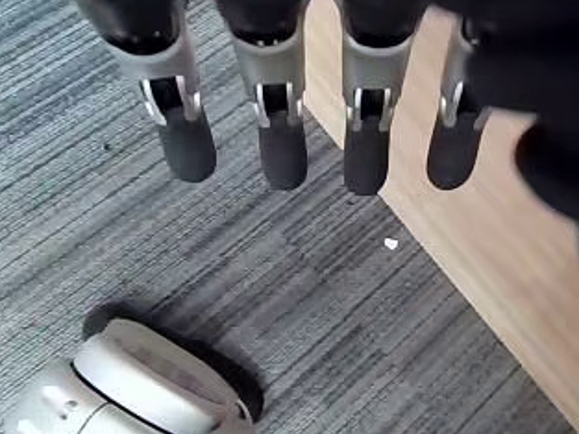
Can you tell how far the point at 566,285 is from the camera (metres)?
0.596 m
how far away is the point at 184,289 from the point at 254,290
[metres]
0.071 m
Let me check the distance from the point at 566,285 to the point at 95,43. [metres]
0.572 m
